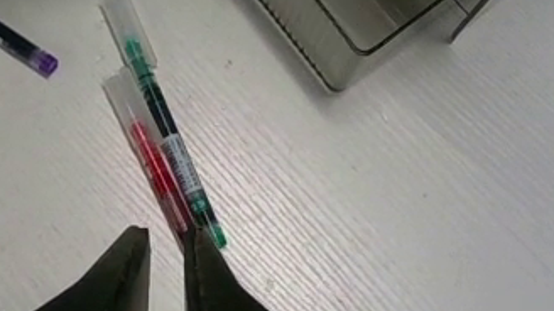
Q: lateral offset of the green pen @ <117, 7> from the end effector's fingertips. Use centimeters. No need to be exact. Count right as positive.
-3
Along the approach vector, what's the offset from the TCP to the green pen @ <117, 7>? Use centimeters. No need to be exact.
20
